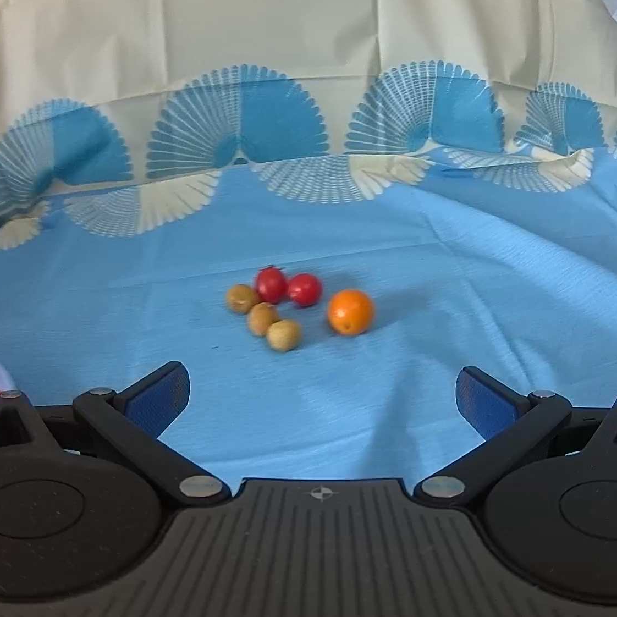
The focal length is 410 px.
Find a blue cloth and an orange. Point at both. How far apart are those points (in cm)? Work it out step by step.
Blue cloth: pixel (604, 287), depth ≈ 32.6 cm
Orange: pixel (350, 308), depth ≈ 32.8 cm
Gap in the image plane ≈ 24.4 cm
Depth gap = 32.8 − 32.6 = 0.2 cm
Straight-line distance = √(gap in the image plane² + depth gap²) = √(24.4² + 0.2²) = 24.4 cm
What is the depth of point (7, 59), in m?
0.44
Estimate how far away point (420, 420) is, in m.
0.26
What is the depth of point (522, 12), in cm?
55.0
